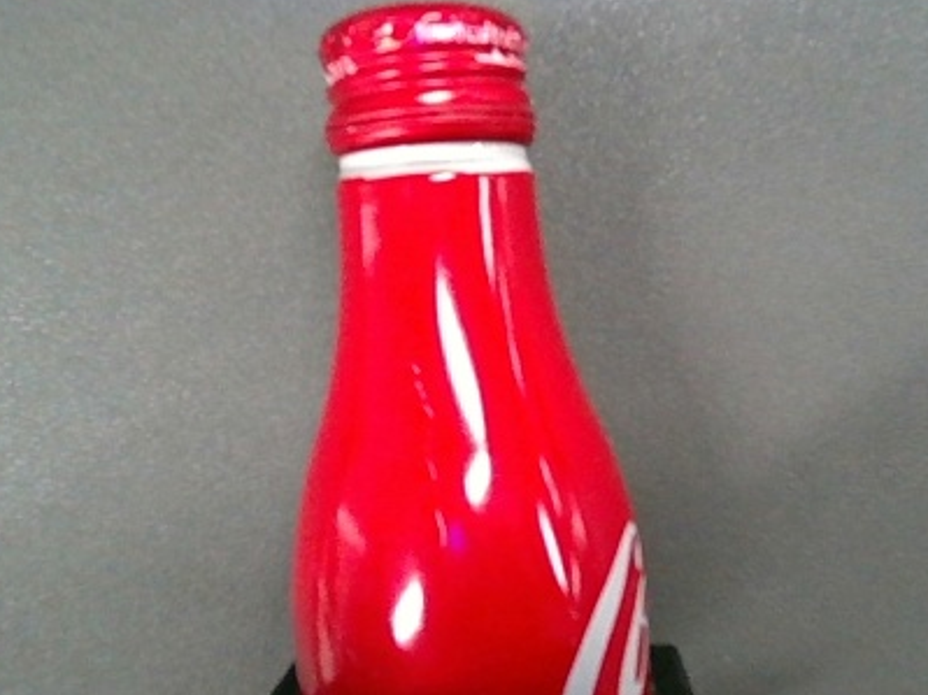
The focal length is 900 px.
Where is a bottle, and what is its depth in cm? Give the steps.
Position in the image: (470, 628)
Edges: (311, 475), (615, 466)
Span in pixels = sqrt((615 - 311)**2 + (475 - 466)**2) = 304 px
Real span ~ 4.0 cm
Distance from the camera = focal length * real span / span in pixels = 900 * 4.0 / 304 = 11.8 cm
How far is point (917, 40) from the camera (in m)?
0.143
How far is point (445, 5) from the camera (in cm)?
11.1
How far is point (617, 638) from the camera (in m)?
0.116
